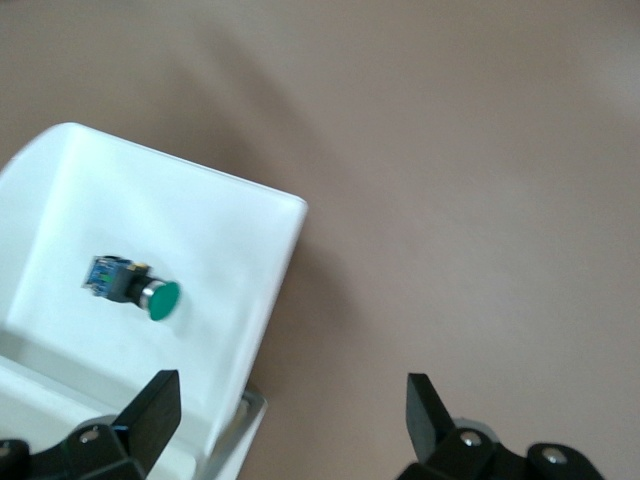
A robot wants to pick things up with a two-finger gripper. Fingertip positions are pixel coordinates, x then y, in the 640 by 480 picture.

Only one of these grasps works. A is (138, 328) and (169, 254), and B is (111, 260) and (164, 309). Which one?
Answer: A

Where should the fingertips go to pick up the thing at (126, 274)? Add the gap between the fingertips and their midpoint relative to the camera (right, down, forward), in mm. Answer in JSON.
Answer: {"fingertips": [[127, 312], [148, 255]], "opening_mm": 57, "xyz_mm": [-174, 40, 364]}

